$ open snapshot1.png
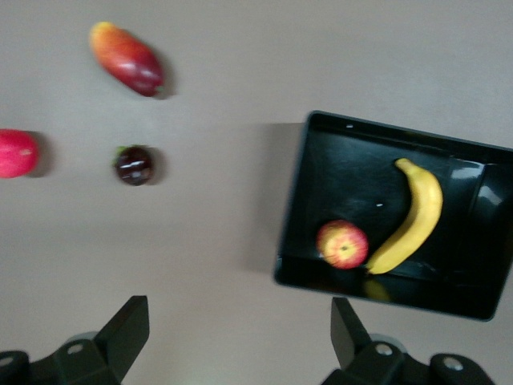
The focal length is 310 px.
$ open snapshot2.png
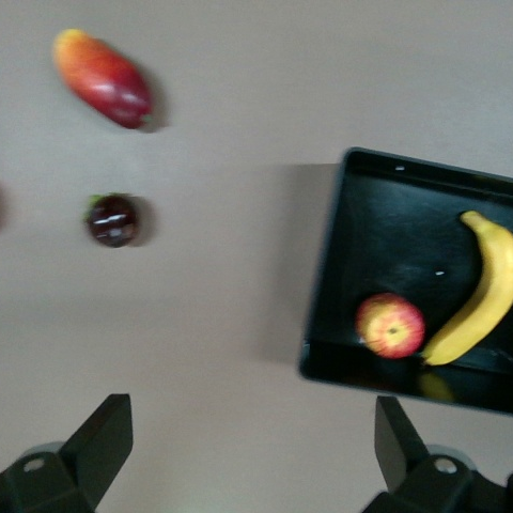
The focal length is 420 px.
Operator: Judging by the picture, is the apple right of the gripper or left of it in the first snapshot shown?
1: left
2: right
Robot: 2
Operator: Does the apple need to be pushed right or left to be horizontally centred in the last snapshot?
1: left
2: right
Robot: 1
